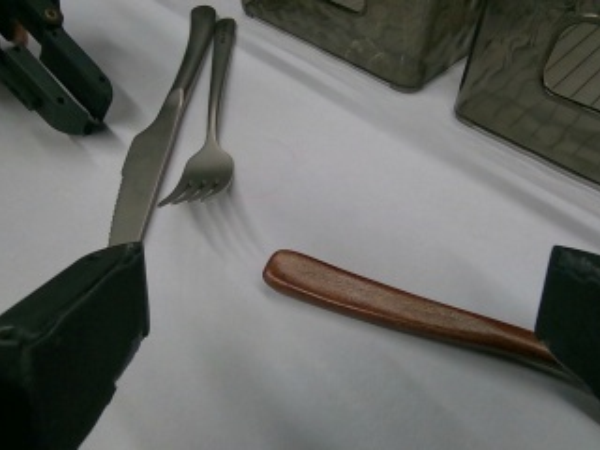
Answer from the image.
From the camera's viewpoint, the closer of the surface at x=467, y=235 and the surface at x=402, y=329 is the surface at x=402, y=329.
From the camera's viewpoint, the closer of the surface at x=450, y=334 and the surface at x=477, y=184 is the surface at x=450, y=334.
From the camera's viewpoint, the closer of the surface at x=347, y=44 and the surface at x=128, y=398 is the surface at x=128, y=398.
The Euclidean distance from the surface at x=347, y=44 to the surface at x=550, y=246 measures 0.148 meters.
